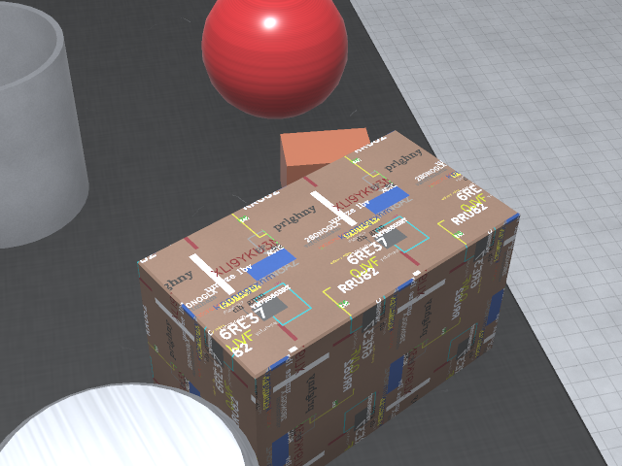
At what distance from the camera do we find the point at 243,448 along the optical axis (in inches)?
10.21

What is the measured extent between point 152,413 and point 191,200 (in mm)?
245

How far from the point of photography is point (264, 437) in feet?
1.12

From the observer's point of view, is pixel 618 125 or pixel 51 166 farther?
pixel 618 125

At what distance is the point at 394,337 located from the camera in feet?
1.19

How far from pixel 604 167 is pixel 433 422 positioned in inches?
59.09

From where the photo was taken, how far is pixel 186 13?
0.64m

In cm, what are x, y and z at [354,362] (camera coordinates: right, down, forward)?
(1.6, 4.7, 35.4)

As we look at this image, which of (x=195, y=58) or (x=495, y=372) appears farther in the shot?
(x=195, y=58)

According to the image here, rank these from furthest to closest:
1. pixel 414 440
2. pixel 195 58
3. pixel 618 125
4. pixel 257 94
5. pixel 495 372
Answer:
pixel 618 125 → pixel 195 58 → pixel 257 94 → pixel 495 372 → pixel 414 440

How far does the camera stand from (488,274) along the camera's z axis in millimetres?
388

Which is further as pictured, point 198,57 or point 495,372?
point 198,57

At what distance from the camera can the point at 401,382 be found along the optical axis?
1.276 ft

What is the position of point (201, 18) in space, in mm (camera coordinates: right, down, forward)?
(-70, -138, 634)

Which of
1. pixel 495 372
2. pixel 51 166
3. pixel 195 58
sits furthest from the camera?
pixel 195 58

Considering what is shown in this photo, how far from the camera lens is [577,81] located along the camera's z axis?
79.40 inches

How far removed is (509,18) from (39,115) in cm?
189.5

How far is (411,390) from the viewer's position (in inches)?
15.71

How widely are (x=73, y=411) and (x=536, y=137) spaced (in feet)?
5.56

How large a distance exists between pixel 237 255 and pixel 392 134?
0.10 m

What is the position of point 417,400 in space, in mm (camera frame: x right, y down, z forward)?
(44, 69, 408)

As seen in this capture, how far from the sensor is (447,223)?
0.37 metres

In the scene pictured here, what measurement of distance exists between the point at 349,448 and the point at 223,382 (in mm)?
76
